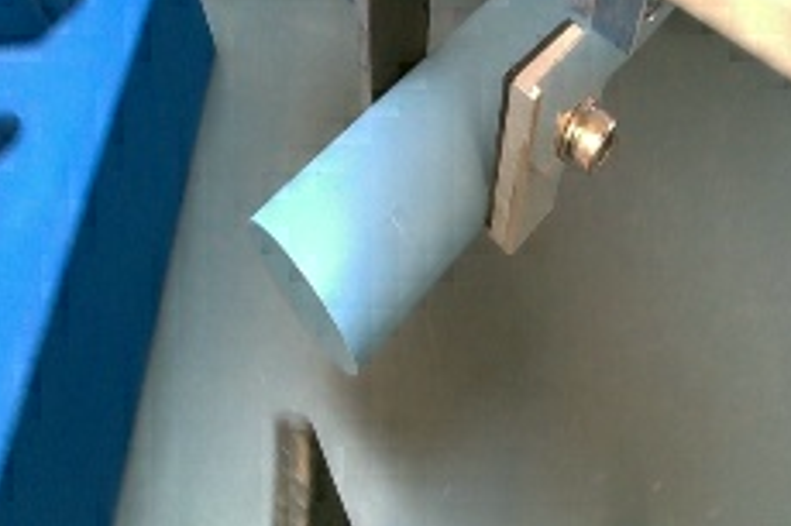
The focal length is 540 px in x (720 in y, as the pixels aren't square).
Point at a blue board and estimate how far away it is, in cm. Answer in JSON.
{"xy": [101, 42], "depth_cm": 18.8}
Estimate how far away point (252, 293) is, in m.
0.198
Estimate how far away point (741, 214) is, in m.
0.205
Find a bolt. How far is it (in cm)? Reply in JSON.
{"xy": [586, 132], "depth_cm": 12.1}
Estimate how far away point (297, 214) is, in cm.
13.0
